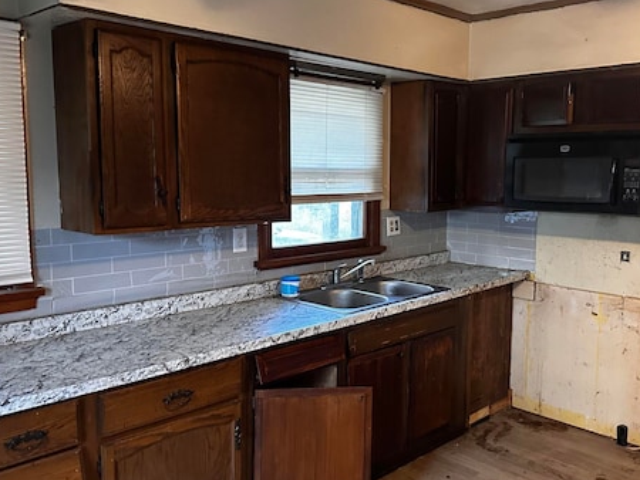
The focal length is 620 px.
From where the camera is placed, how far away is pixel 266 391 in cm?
252

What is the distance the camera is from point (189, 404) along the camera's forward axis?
235 cm

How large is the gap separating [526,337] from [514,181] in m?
1.07

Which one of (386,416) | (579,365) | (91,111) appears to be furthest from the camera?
(579,365)

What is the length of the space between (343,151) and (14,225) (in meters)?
1.79

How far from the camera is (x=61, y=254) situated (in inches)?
102

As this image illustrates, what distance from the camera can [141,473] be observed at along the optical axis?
2260mm

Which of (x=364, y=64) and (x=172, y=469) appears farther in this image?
(x=364, y=64)

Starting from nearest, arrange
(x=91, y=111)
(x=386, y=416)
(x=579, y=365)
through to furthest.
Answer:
1. (x=91, y=111)
2. (x=386, y=416)
3. (x=579, y=365)

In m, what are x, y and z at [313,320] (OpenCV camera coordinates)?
(-0.03, 0.36, 2.77)

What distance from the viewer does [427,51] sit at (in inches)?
137

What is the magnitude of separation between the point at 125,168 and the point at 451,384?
2.14 metres

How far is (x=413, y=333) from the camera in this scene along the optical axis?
318 cm

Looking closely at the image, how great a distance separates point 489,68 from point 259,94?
1.65 m

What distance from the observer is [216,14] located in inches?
100

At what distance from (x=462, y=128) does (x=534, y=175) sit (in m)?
0.57

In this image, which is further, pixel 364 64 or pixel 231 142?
pixel 364 64

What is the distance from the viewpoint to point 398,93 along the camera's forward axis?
12.3ft

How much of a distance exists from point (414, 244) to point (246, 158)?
1712 millimetres

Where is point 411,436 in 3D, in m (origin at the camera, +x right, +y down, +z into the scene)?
(0.49, 1.05, 3.27)

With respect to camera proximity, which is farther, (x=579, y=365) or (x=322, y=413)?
(x=579, y=365)

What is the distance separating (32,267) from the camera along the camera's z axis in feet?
8.21

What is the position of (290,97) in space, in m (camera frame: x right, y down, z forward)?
(-0.15, -0.74, 3.21)
